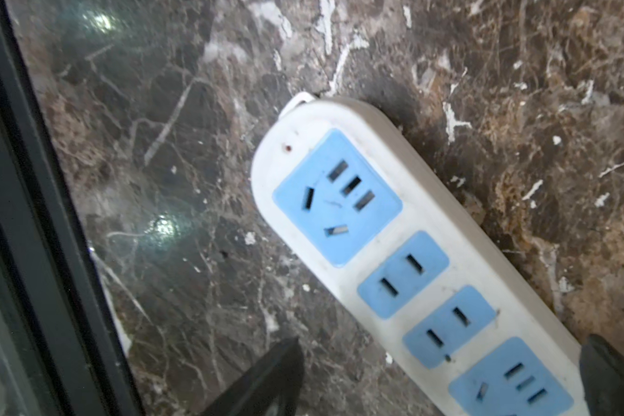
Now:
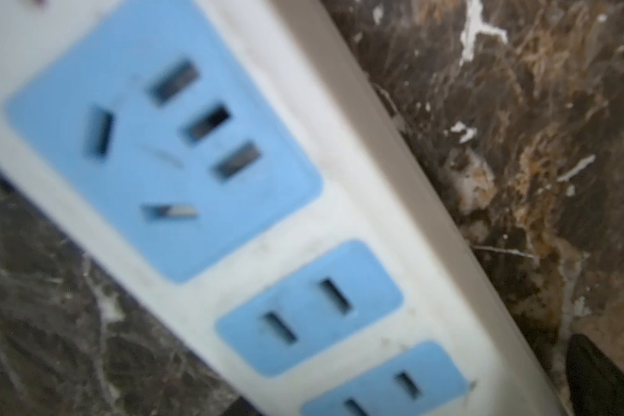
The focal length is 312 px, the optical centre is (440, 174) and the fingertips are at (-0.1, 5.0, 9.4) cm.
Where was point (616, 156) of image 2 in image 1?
[556, 177]
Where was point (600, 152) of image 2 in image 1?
[544, 177]
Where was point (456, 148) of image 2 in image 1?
[456, 191]
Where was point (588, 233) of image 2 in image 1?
[553, 230]
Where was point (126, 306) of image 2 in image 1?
[279, 320]
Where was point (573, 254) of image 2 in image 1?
[547, 247]
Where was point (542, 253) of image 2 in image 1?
[525, 249]
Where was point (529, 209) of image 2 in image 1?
[509, 221]
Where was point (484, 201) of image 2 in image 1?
[480, 220]
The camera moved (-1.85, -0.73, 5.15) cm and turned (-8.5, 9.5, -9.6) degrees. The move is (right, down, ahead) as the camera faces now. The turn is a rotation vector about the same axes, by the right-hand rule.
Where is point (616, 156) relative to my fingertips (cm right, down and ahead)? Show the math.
Same point in image 1: (556, 177)
Lens distortion: small
Without the rotation = (556, 177) rotated by (8.5, -9.5, 9.6) degrees = (502, 146)
Disparity in x = 502 - 616 = -114 px
Pixels from centre = 502 - 440 = 62 px
Depth = (focal length · move right - pixels from centre · move ahead) / disparity = (312 · (-1.85) - 62 · 5.15) / (-114) = (-577.2 - 319.3) / (-114) = -896.5 / (-114) = 7.9 cm
Right of the camera = (x - centre x) · depth / focal length = (616 - 440) · 7.9 / 312 = 4.5 cm
Down from the camera = (y - centre y) · depth / focal length = (156 - 174) · 7.9 / 312 = -0.5 cm
Offset = (right, down, depth) - fingertips = (4.5, -0.5, 7.9) - (-0.1, 5.0, 9.4) = (4.6, -5.5, -1.5) cm
Would the fingertips close on that exact spot? no
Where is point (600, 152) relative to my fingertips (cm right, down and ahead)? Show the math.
Same point in image 1: (544, 177)
Lens distortion: small
Without the rotation = (544, 177) rotated by (8.5, -9.5, 9.6) degrees = (492, 144)
Disparity in x = 492 - 600 = -108 px
Pixels from centre = 492 - 440 = 52 px
Depth = (focal length · move right - pixels from centre · move ahead) / disparity = (312 · (-1.85) - 52 · 5.15) / (-108) = (-577.2 - 267.8) / (-108) = -845 / (-108) = 7.8 cm
Right of the camera = (x - centre x) · depth / focal length = (600 - 440) · 7.8 / 312 = 4.0 cm
Down from the camera = (y - centre y) · depth / focal length = (152 - 174) · 7.8 / 312 = -0.5 cm
Offset = (right, down, depth) - fingertips = (4.0, -0.5, 7.8) - (-0.1, 5.0, 9.4) = (4.1, -5.5, -1.6) cm
Would the fingertips close on that exact spot? no
